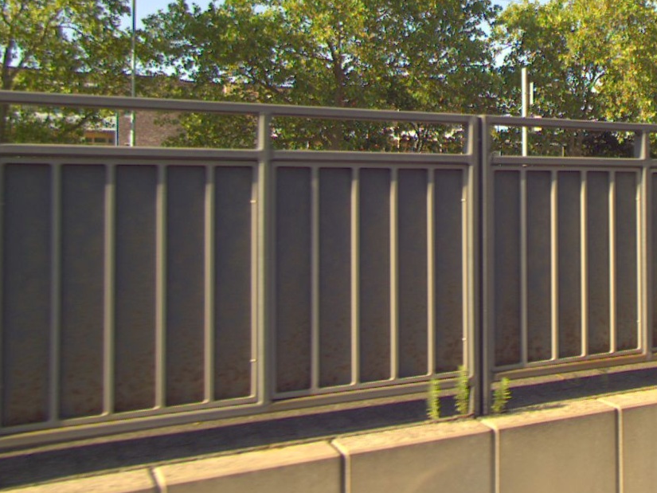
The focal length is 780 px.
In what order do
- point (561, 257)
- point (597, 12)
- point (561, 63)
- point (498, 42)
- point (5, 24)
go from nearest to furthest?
point (561, 257), point (5, 24), point (597, 12), point (561, 63), point (498, 42)

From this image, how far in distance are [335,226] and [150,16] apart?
28984 mm

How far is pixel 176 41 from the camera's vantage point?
87.9 ft

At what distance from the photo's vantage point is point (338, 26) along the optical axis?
29.2m

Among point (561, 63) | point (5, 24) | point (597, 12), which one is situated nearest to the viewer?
point (5, 24)

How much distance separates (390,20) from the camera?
3450 centimetres

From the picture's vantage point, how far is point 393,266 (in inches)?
100

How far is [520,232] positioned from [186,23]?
25566 millimetres

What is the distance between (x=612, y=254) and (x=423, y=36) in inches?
1077

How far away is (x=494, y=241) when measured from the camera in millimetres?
2602

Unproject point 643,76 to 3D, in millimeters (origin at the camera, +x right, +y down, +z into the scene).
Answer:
(13554, -6977, 31904)

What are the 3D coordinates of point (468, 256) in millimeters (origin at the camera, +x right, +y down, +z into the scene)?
(463, 34, 2559)

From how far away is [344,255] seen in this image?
96.0 inches

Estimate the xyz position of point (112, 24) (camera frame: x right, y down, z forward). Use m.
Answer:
(-8.49, -8.55, 32.16)

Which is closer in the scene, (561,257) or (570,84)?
(561,257)

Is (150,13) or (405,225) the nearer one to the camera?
(405,225)

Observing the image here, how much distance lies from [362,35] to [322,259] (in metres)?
26.9

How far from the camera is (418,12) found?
93.0 feet

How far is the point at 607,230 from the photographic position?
9.08ft

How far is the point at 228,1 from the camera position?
31.0 meters

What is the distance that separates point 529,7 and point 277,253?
1399 inches

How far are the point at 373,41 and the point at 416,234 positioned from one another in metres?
27.7

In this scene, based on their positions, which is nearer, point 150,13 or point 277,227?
point 277,227
